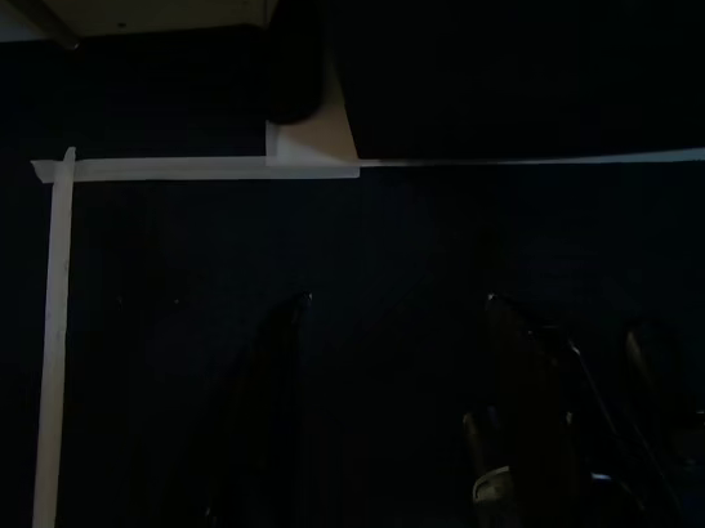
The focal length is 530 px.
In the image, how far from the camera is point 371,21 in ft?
1.090

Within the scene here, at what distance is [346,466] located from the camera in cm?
63.7

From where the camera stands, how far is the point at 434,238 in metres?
0.650

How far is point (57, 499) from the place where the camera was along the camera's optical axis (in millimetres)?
659

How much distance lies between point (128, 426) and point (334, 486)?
0.873 ft

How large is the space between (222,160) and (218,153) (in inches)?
0.40

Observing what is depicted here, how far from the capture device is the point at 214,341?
2.164 ft

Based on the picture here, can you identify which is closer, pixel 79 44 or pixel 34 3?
pixel 34 3

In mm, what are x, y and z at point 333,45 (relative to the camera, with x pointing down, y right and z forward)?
(-152, -13, 361)

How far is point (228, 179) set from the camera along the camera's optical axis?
26.39 inches

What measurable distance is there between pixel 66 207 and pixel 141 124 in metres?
0.146

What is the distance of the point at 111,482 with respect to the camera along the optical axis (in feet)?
2.156

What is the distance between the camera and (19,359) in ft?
2.213

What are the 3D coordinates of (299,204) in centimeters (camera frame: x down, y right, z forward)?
(-7.6, -6.7, 66.3)

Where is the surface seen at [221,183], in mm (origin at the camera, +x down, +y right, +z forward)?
(-103, -168, 670)

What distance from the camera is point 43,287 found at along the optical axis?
2.224 feet

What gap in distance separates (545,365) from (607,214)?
2.081 ft

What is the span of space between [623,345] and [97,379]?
648mm

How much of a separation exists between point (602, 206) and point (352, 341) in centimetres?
35.1
